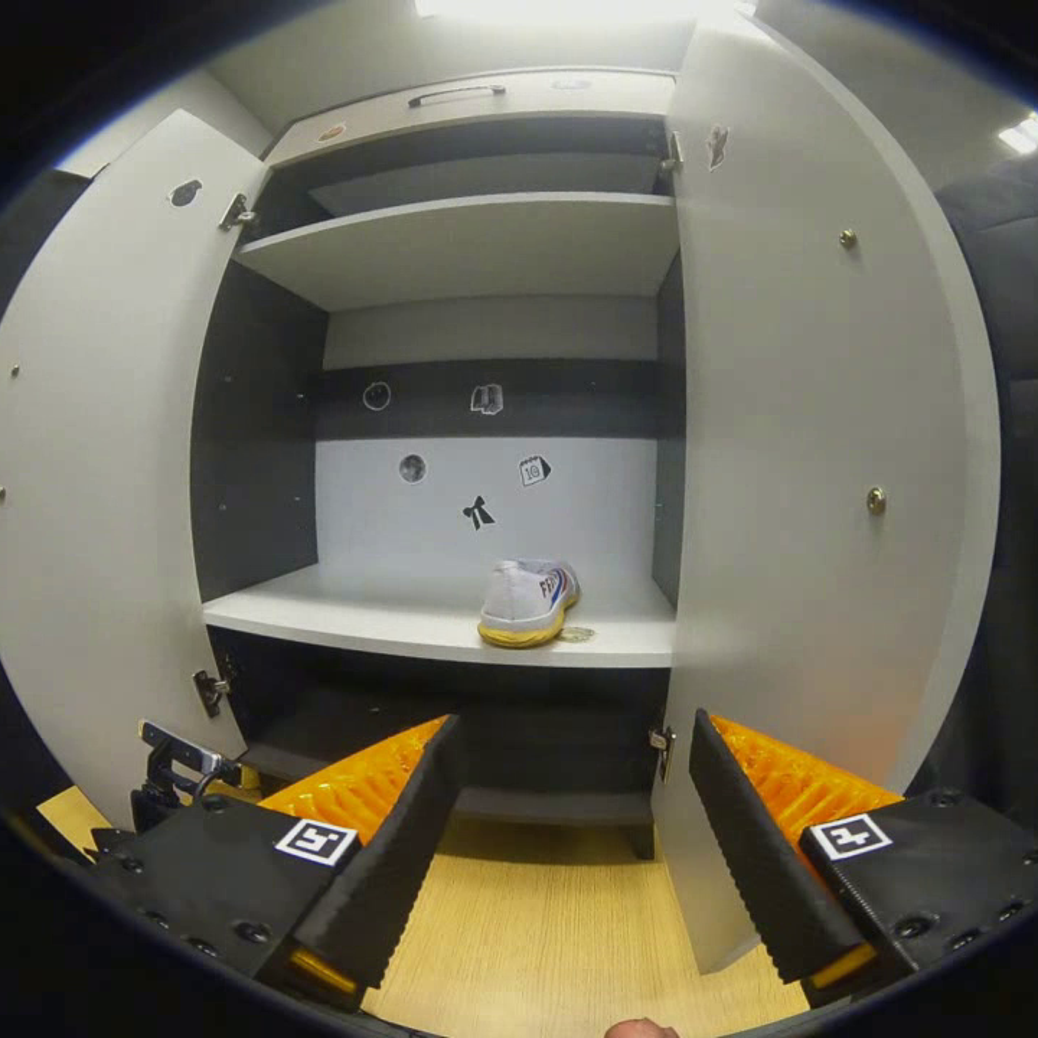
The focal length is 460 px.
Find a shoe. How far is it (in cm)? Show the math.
Location: (531, 596)
Edges: (486, 594), (565, 612)
Size in the image = √((565 - 486)² + (612 - 594)²) = 81 px
Physical size ≈ 6.5 cm
Distance from the camera = focal length × physical size / size in the image = 460 × 6.5 / 81 = 36.9 cm
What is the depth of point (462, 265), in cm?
46.1
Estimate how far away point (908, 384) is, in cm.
9.4
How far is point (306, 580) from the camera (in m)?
0.511
